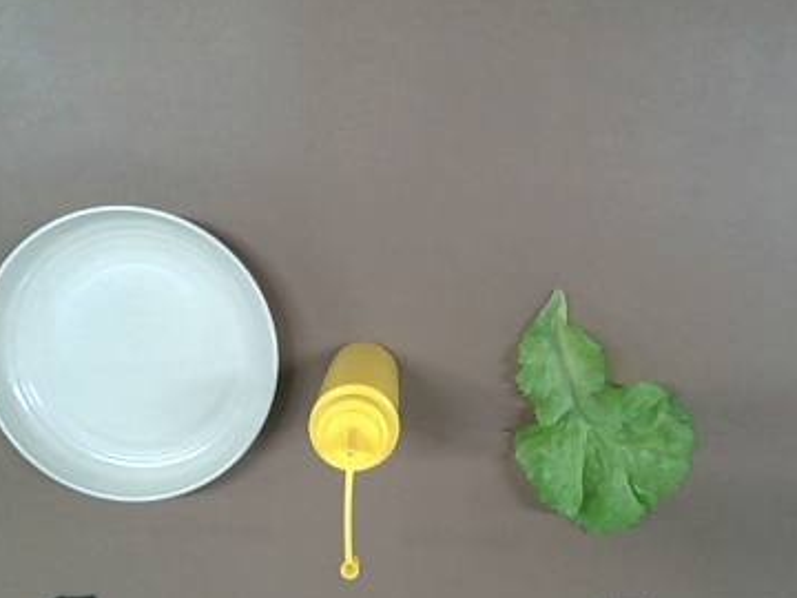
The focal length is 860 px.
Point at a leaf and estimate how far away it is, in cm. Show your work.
Pixel: (609, 446)
Endpoints: (518, 364), (661, 499)
Span in the image = √((661 − 518)² + (499 − 364)²) = 197 px
Actual span ≈ 14.0 cm
Depth = focal length × actual span ÷ span in the image = 860 × 14.0 ÷ 197 = 61.1 cm
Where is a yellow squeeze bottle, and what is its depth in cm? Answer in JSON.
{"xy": [353, 424], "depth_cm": 44.0}
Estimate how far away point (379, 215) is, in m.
0.575
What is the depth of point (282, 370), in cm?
59.1
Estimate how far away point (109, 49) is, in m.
0.557
